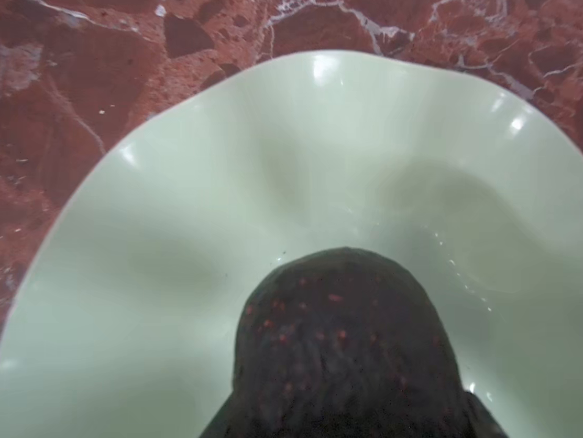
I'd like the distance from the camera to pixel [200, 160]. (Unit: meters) It's roughly 0.141 m from the lens.
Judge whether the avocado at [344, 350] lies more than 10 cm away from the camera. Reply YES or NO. NO
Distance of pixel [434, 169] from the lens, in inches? Pixel [434, 169] sits about 5.2 in away.
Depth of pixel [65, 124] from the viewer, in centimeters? Around 21.1 cm.
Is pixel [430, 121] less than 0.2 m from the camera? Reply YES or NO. YES
